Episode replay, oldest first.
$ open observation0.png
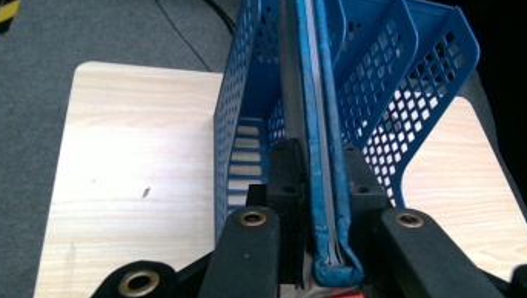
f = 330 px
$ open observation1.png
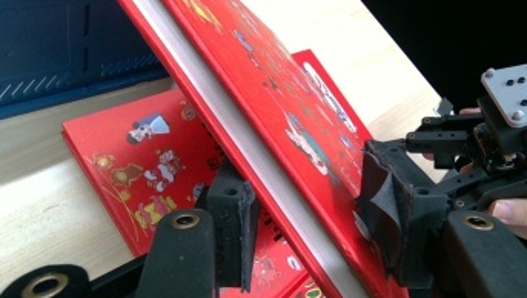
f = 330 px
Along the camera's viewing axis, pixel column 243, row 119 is 0.1 m out.
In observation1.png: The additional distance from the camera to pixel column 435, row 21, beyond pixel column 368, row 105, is 0.4 m.
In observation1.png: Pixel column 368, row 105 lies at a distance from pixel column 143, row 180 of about 0.3 m.
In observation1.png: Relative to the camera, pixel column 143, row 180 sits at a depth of 0.2 m.
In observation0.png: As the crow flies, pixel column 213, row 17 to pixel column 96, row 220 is 1.2 m.
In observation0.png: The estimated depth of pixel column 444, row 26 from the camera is 0.4 m.
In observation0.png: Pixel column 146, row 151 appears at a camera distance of 0.5 m.
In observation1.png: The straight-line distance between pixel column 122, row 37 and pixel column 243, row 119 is 0.2 m.
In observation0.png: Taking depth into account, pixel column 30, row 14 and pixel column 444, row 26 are 1.4 m apart.
